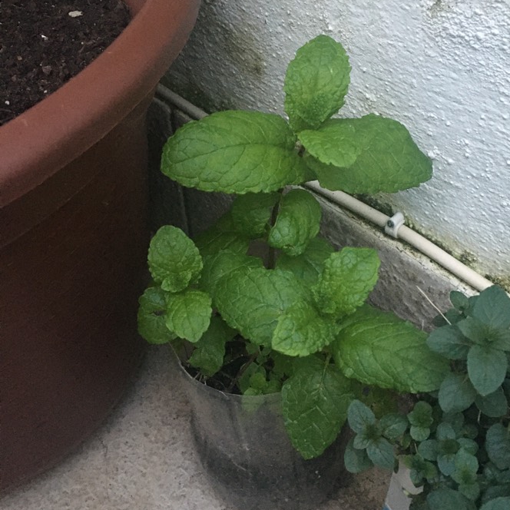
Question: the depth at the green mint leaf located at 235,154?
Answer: 0.446 m

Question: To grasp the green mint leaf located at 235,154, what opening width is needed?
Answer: 0.038 m

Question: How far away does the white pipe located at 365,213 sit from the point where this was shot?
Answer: 0.542 m

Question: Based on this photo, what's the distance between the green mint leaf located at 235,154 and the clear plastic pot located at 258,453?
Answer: 0.189 m

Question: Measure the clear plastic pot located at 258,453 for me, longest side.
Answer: 0.117 m

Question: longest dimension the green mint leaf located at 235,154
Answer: 0.064 m

